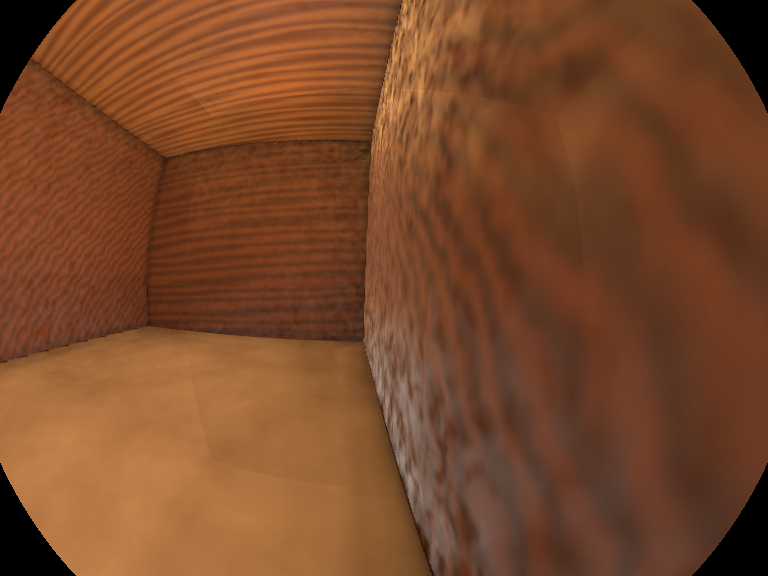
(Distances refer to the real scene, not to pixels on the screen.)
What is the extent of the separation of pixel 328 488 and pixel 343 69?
1.02 metres

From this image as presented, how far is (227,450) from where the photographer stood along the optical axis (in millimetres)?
282

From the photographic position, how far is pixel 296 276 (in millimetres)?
1069

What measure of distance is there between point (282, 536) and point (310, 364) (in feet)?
2.01

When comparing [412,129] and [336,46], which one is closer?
[412,129]

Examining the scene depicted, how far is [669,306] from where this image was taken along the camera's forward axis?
0.102 feet

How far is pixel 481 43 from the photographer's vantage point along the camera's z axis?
0.318 ft

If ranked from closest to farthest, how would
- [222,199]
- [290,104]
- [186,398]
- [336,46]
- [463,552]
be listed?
[463,552] < [186,398] < [336,46] < [290,104] < [222,199]

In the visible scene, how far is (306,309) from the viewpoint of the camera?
1078mm

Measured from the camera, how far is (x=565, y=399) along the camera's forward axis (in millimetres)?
63

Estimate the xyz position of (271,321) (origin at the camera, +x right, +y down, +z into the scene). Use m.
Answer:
(-0.504, 0.150, 1.057)

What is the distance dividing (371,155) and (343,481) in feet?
3.79

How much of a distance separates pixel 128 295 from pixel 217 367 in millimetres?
804

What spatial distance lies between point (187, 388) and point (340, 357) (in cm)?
51.8

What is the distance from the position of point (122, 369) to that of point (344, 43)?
3.697ft

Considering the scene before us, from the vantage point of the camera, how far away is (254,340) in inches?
38.84

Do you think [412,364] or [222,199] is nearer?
[412,364]

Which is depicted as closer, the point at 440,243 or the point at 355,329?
the point at 440,243

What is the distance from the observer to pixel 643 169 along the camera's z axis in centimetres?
3.5

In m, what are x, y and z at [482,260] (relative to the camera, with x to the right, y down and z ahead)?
(0.052, -0.015, 0.128)

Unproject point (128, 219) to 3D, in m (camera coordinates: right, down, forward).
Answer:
(-1.236, -0.331, 0.751)

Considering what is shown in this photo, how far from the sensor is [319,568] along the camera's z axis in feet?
0.41

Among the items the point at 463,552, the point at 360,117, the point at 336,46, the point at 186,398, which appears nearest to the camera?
the point at 463,552
